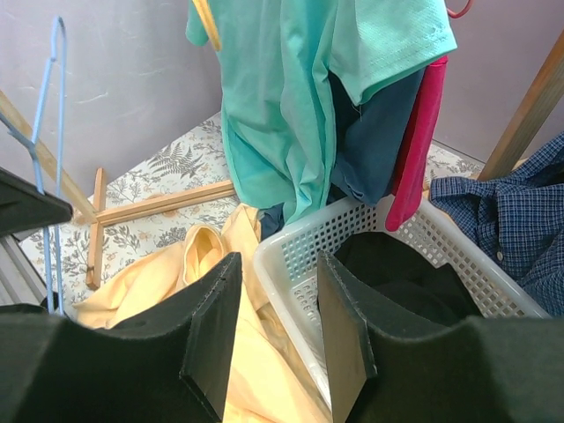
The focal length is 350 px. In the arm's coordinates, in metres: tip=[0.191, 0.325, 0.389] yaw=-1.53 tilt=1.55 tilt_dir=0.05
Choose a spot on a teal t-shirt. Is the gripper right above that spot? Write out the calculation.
Teal t-shirt: at (263, 43)
Where the gripper would land: (304, 404)
Error right in the picture ≈ -0.032 m
Error up in the picture ≈ 0.372 m
Picture right, in the arm's axes = (cos(yaw), sin(yaw)) = (cos(-1.53), sin(-1.53)) = (0.041, -0.999)
Picture up, in the arm's axes = (-sin(yaw), cos(yaw)) = (0.999, 0.041)
Move = error right × picture right + error up × picture up = -0.032 × (0.041, -0.999) + 0.372 × (0.999, 0.041) = (0.370, 0.047) m
New position = tip + move = (0.191, 0.325) + (0.370, 0.047) = (0.561, 0.372) m
Length of the move = √(0.370² + 0.047²) = 0.373 m
Lined up (within 0.02 m)? 0.373 ≥ 0.02, so no
